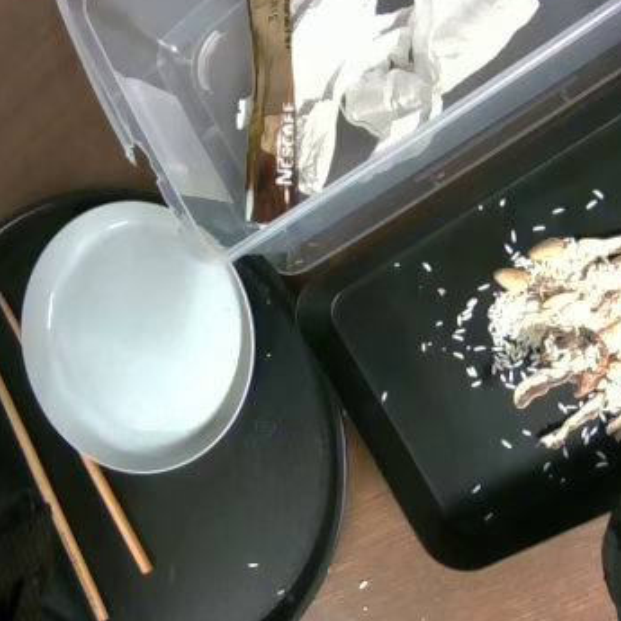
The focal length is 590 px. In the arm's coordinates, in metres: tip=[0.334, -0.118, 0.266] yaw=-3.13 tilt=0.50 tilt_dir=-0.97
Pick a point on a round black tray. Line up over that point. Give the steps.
Round black tray: at (234, 517)
Where the gripper would land: (455, 360)
Gap right in the picture ~ -0.146 m
Gap up in the picture ~ -0.113 m
Picture right, in the arm's axes = (cos(yaw), sin(yaw)) = (cos(-3.13), sin(-3.13)) = (-1.000, -0.012)
Picture up, in the arm's axes = (-sin(yaw), cos(yaw)) = (0.012, -1.000)
Move = gap right * picture right + gap up * picture up = -0.146 * (-1.000, -0.012) + (-0.113) * (0.012, -1.000) = (0.145, 0.115) m
Goal = tip + move = (0.334, -0.118) + (0.145, 0.115) = (0.479, -0.003) m
Distance to move = sqrt(0.145**2 + 0.115**2) = 0.185 m
Lined up before the move (within 0.02 m)? 0.185 >= 0.02, so no
